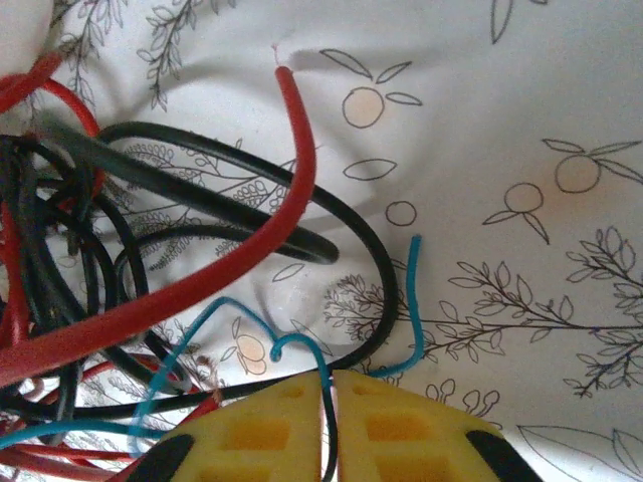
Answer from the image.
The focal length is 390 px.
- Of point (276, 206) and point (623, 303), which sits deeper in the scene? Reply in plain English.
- It would be point (276, 206).
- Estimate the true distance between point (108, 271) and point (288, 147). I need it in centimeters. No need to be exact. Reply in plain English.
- Best guess: 7 cm.
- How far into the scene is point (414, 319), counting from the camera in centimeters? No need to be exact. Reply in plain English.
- Depth: 9 cm.
